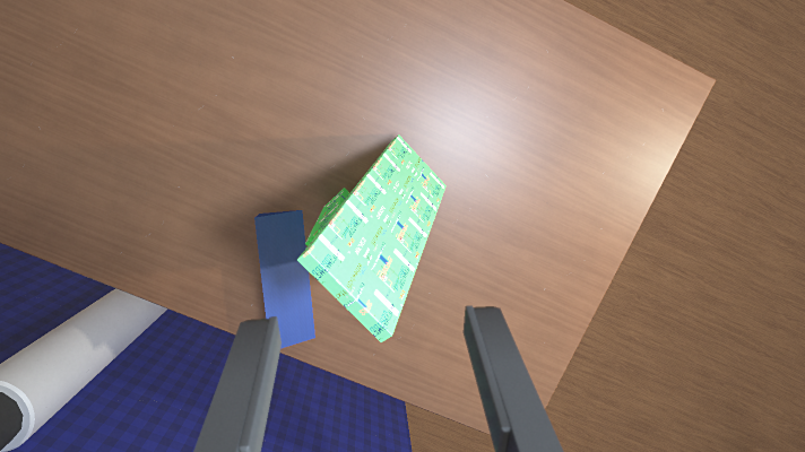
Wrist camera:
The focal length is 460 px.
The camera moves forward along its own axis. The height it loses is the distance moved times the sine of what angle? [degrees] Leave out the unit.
77
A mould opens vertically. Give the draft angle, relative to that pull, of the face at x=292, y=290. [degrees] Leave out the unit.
64
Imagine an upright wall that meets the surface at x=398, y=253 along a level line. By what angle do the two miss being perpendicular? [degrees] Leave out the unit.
66
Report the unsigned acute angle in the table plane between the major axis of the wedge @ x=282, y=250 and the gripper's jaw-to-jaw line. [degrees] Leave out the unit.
87
